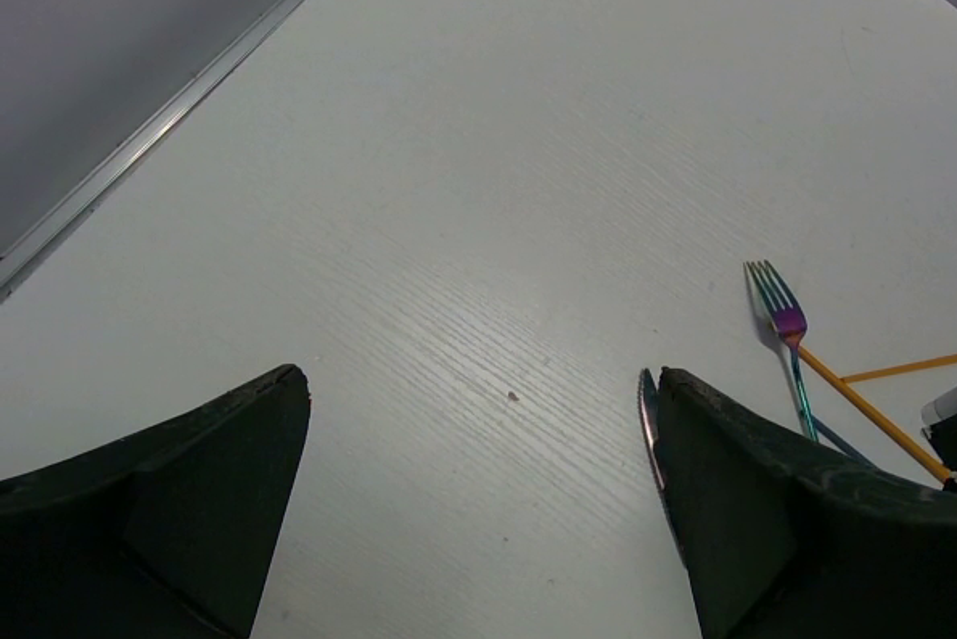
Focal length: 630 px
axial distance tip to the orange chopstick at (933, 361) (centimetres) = 16.7
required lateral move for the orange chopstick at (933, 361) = right
